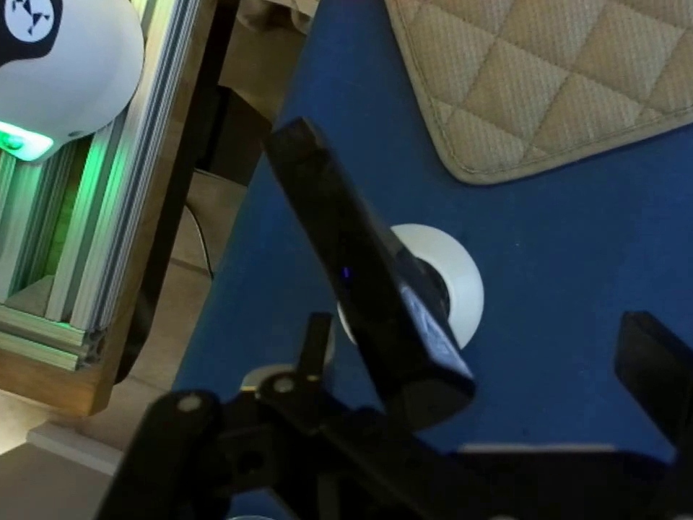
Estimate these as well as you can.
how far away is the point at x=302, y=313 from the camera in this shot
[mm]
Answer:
370
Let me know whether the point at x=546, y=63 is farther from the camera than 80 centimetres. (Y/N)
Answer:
N.
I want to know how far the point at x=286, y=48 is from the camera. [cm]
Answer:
118.9
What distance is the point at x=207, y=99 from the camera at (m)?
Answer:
0.561
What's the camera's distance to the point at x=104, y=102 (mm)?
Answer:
424
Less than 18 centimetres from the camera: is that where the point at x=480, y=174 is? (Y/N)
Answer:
N.
